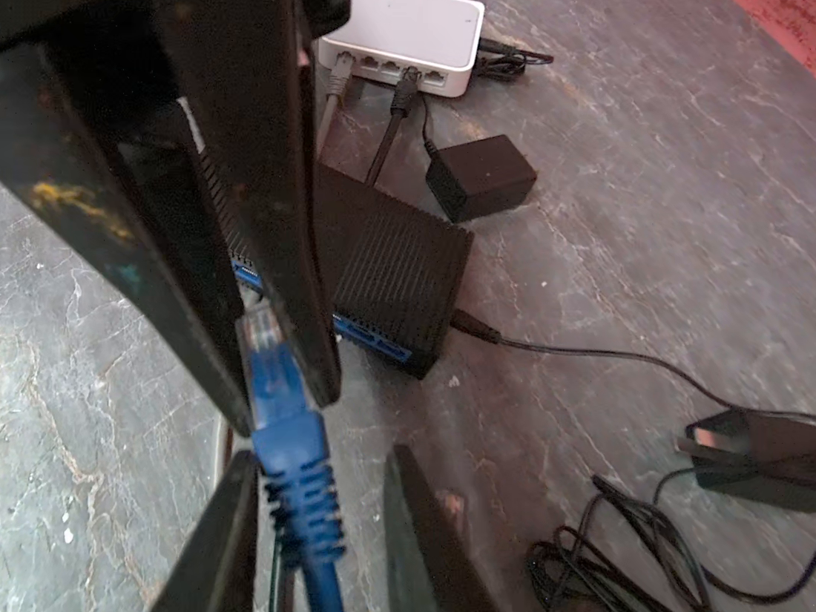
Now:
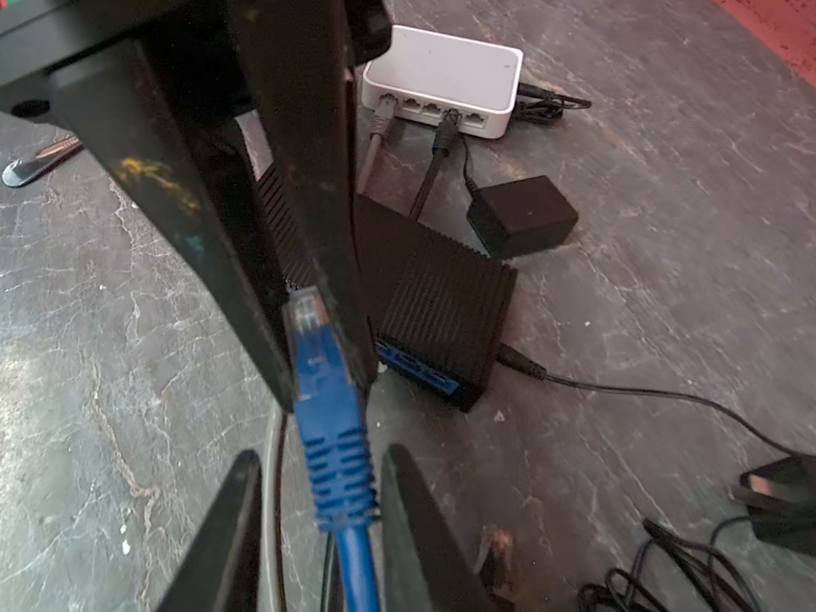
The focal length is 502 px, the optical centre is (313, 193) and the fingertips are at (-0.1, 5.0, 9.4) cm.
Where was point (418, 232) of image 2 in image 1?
[374, 199]
